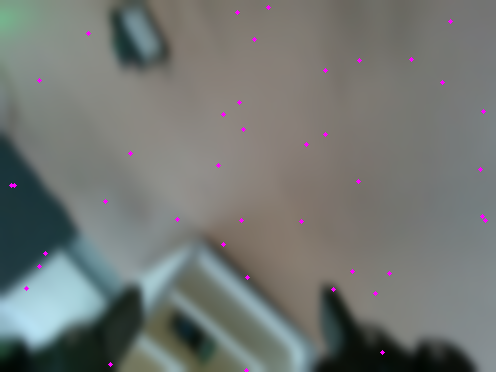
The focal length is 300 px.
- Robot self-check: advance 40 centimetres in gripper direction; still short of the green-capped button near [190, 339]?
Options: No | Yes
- No
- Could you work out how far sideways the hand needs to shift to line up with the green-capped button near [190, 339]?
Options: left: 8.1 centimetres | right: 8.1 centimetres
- left: 8.1 centimetres
